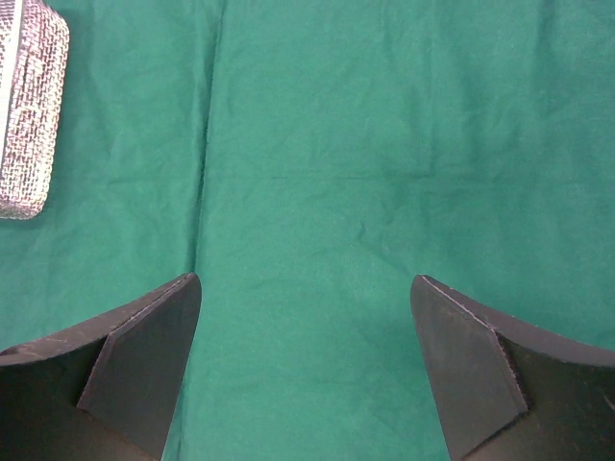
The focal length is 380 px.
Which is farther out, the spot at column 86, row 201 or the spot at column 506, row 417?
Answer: spot at column 86, row 201
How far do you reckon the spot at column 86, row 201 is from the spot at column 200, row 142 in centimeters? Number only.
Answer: 14.6
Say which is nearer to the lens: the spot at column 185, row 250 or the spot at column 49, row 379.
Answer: spot at column 49, row 379
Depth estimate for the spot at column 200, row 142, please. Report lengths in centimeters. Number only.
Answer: 38.2
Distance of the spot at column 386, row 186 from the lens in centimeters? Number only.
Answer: 33.6
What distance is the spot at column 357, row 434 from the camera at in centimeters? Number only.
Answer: 32.3
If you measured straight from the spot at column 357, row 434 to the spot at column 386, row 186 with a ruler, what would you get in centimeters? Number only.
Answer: 21.7
